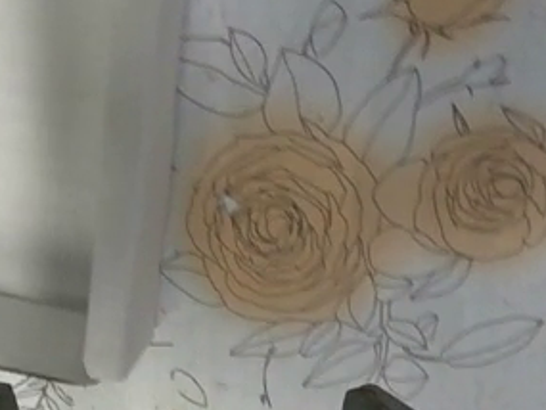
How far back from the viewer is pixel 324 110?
169mm

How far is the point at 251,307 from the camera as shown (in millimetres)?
180

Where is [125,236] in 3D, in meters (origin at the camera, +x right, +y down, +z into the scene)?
(-0.029, 0.006, 0.159)

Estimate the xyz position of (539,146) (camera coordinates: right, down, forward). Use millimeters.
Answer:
(49, -10, 164)

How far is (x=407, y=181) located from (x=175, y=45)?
53 millimetres

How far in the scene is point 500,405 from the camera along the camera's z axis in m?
0.176

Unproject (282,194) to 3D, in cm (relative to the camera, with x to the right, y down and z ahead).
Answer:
(0.1, -0.2, 17.4)

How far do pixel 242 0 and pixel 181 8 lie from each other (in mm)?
12

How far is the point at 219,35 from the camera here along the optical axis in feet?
0.554

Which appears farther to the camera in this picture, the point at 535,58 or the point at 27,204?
the point at 27,204

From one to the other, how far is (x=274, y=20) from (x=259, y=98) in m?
0.015

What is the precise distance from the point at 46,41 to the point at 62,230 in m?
0.041

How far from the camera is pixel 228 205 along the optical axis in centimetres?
17.6

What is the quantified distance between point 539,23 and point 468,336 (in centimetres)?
6.1

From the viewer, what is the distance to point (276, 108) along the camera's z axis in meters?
0.170

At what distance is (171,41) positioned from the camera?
16.2 centimetres

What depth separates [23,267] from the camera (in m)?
0.186

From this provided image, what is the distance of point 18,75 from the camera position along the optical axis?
176 millimetres

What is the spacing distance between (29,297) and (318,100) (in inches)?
3.15
